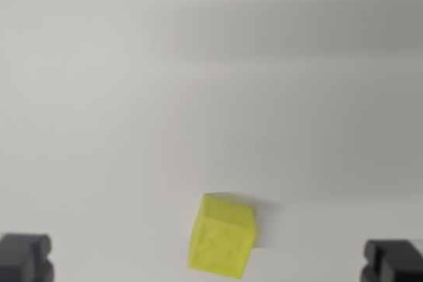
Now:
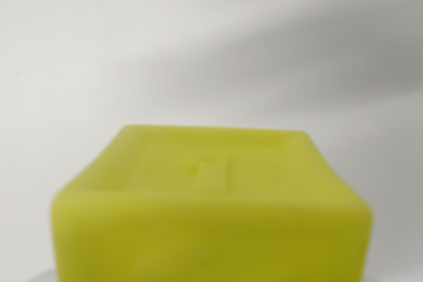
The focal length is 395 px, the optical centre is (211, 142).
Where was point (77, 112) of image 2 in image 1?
[124, 208]
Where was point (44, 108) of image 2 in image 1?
[102, 201]
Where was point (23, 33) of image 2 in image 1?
[102, 152]
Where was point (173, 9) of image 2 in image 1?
[208, 161]
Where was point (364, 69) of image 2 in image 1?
[322, 226]
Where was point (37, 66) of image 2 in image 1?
[105, 174]
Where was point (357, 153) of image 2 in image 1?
[306, 275]
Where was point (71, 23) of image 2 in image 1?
[137, 153]
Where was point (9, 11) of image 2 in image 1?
[97, 137]
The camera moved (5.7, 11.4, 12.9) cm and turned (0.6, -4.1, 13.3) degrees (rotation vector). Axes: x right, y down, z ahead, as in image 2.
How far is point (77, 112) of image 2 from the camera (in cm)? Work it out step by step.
In image 1: (124, 208)
Lens distortion: small
With the camera's turn undone = (124, 208) rotated by (-0.6, 4.1, -13.3) degrees = (171, 226)
Disparity in y = 226 − 112 = 114 px
Pixels from centre = 226 − 142 = 84 px
Depth = (focal length × move down − pixels from centre × move ahead) / disparity = (395 × 11.4 − 84 × 12.9) / 114 = (4503 − 1083.6) / 114 = 3419.4 / 114 = 30.0 cm
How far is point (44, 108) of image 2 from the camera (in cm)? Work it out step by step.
In image 1: (102, 201)
Lens distortion: small
With the camera's turn undone = (102, 201) rotated by (-0.6, 4.1, -13.3) degrees = (148, 224)
Disparity in y = 224 − 108 = 116 px
Pixels from centre = 224 − 142 = 82 px
Depth = (focal length × move down − pixels from centre × move ahead) / disparity = (395 × 11.4 − 82 × 12.9) / 116 = (4503 − 1057.8) / 116 = 3445.2 / 116 = 29.7 cm
